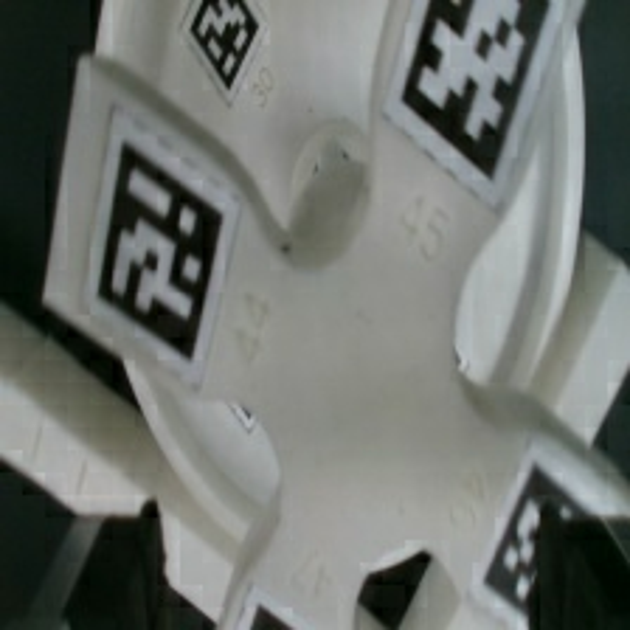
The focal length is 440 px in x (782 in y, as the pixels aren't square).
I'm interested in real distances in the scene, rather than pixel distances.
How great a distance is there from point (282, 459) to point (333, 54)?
0.119 m

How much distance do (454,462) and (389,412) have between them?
0.052 feet

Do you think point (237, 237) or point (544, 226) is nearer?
point (237, 237)

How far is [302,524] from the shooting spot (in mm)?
98

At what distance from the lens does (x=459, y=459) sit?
0.096 metres

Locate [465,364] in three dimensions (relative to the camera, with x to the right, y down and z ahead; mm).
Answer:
(71, 15, 215)

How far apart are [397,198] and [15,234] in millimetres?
194

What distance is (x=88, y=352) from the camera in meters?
0.215

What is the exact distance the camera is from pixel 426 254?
0.087 m

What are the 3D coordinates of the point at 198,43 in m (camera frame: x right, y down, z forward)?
(-0.050, -0.062, 0.184)

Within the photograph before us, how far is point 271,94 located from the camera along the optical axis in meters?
0.188

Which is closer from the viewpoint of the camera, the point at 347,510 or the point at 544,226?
the point at 347,510

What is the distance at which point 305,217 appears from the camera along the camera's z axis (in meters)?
0.116

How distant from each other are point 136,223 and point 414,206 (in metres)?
0.054

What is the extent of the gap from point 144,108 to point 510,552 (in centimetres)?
9.3

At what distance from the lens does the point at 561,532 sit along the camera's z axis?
0.074m

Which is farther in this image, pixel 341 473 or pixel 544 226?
pixel 544 226

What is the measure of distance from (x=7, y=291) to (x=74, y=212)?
15.7 cm

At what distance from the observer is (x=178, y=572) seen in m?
0.204

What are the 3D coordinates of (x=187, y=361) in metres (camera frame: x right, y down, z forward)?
(-0.027, 0.006, 0.091)

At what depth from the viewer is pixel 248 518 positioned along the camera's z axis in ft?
0.712
